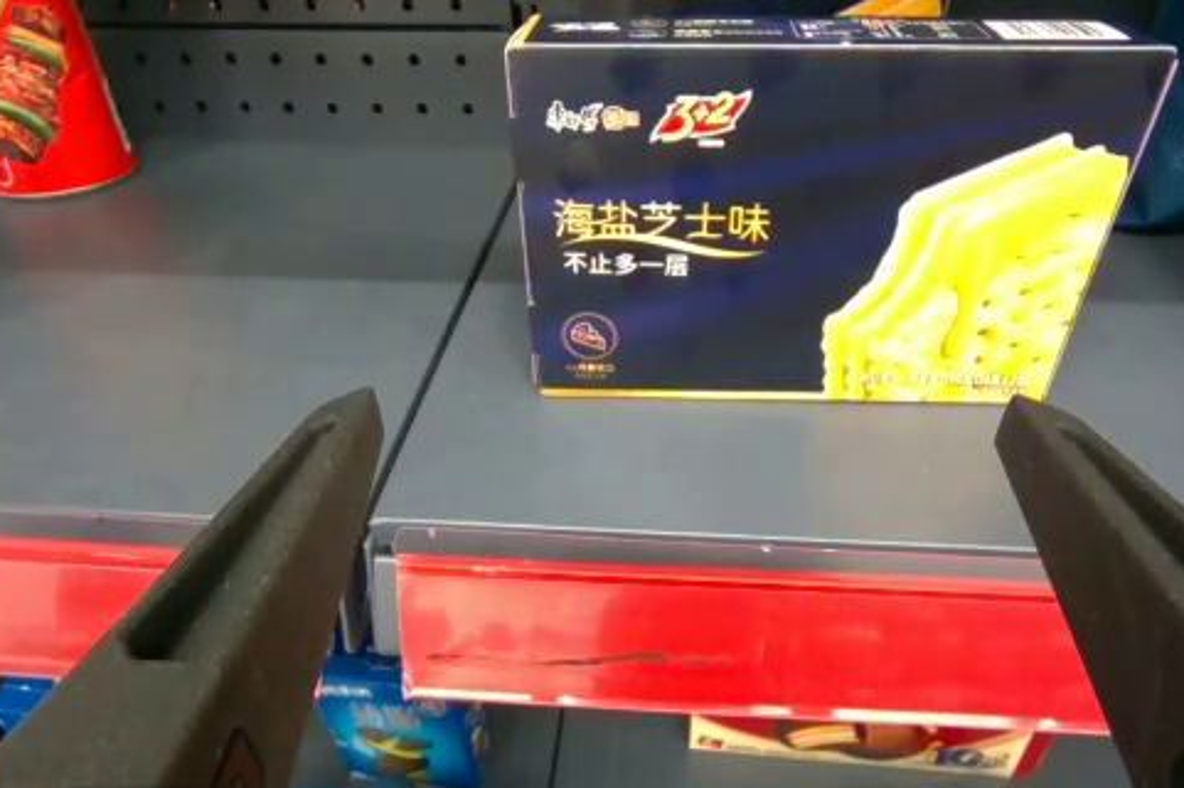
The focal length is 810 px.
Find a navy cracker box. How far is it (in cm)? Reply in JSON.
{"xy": [820, 188], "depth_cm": 21.8}
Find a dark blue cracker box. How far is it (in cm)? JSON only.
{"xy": [409, 742], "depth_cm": 54.6}
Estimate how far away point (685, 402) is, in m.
0.26
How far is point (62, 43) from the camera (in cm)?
36.0
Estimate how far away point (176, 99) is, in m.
0.45
